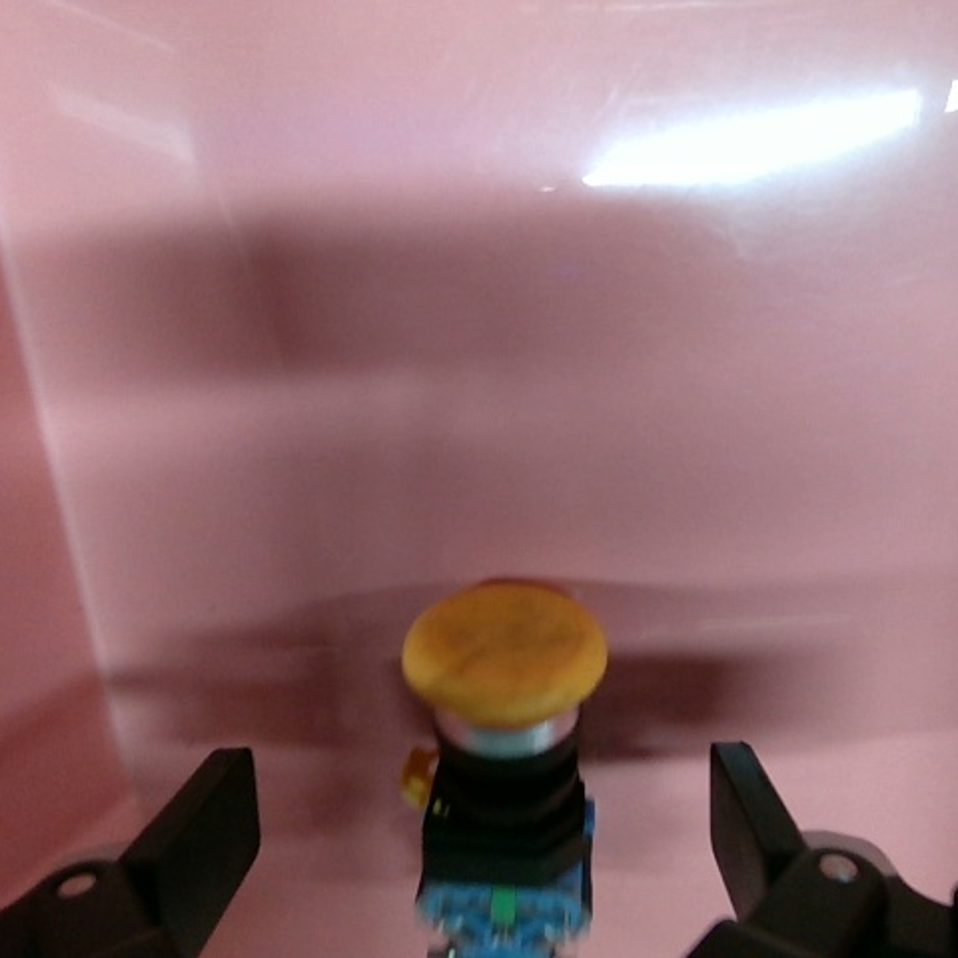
### Determine the lateral and vertical displacement of the end effector required to align it with the button in the gripper's own frame.
A) right 0.2 in and down 1.0 in B) right 0.2 in and up 1.0 in
B

### distance camera the button
A) 13.2 in B) 3.0 in C) 6.3 in D) 1.5 in
C

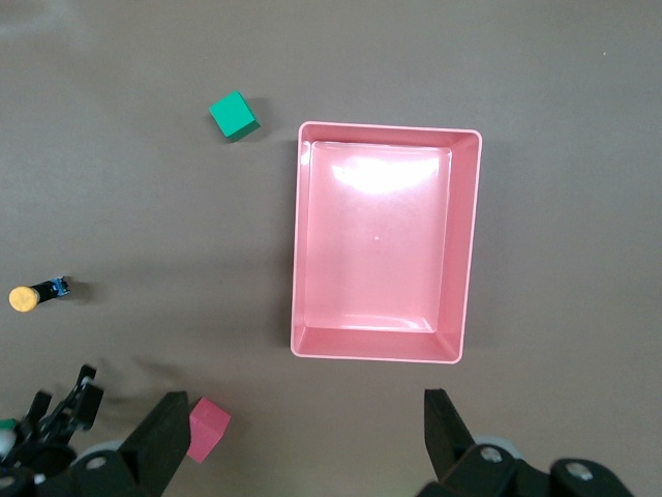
### Determine the lateral and vertical displacement of the end effector required to align it with the pink bin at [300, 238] in the gripper's own frame.
A) left 1.4 in and up 1.0 in B) right 1.4 in and down 1.0 in C) right 1.4 in and up 1.0 in D) left 1.4 in and down 1.0 in
A

### distance camera the pink bin
A) 11.6 in B) 16.6 in C) 8.1 in D) 23.6 in
D

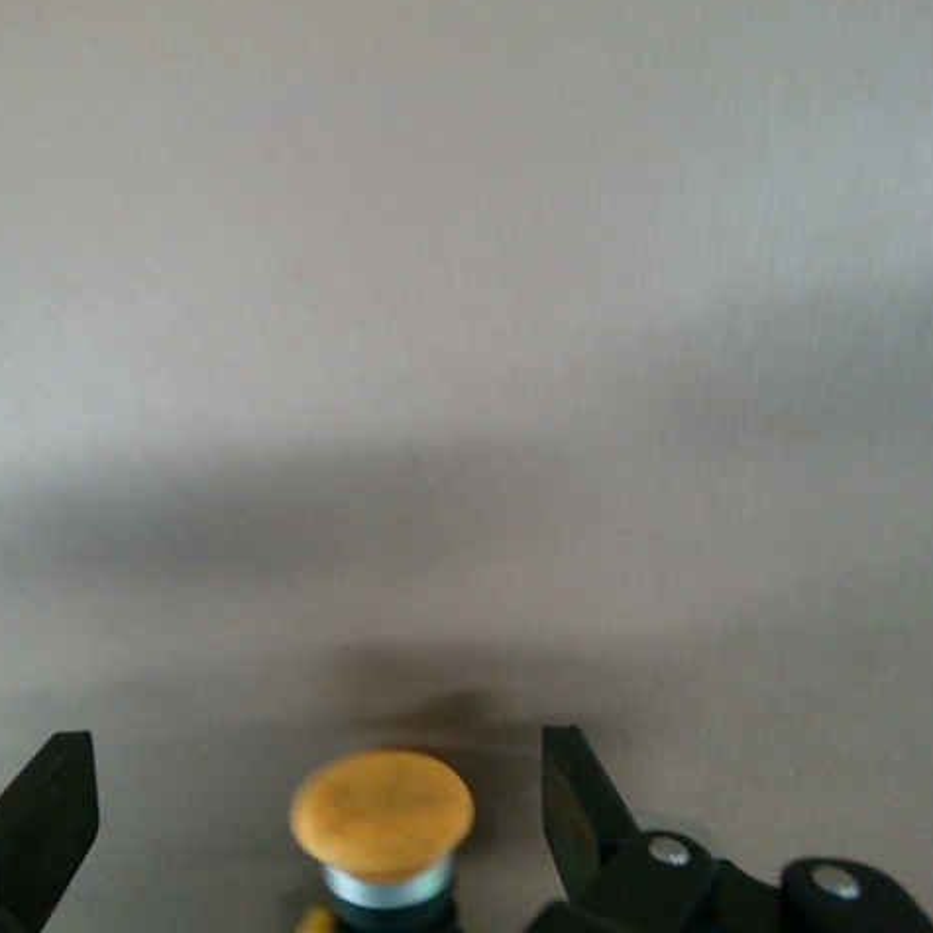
### Determine the lateral and vertical displacement of the end effector required to align it with the button at [382, 816] in the gripper's own frame. Use inches.
Right 0.5 in and down 0.7 in

### distance camera the button at [382, 816]
A) 4.7 in B) 3.4 in C) 6.6 in
C

